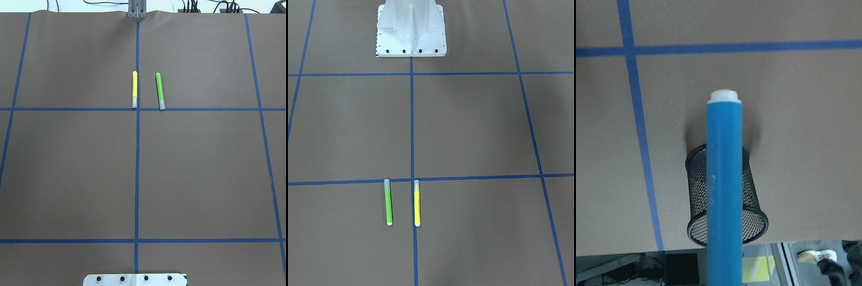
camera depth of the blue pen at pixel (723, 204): 141 mm
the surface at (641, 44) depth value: 320 mm
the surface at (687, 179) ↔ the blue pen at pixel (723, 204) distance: 344 mm
